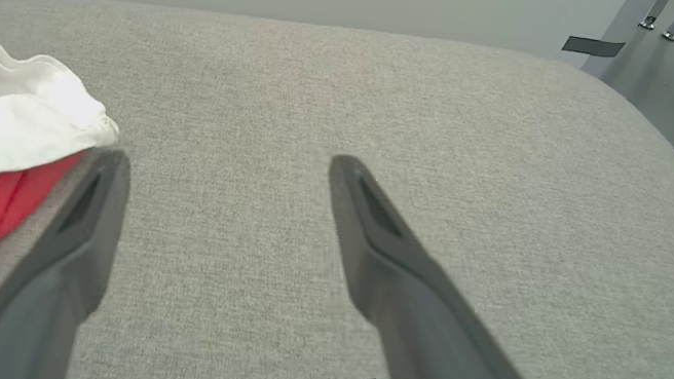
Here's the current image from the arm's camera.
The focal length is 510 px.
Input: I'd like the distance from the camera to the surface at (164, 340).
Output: It's about 19.6 cm away.
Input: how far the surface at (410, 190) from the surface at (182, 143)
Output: It's about 12.6 cm.
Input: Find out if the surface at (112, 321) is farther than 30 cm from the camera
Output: No.
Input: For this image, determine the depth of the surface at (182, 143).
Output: Maybe 26.8 cm.
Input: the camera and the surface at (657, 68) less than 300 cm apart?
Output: Yes.
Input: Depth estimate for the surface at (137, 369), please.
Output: Close to 18.7 cm.
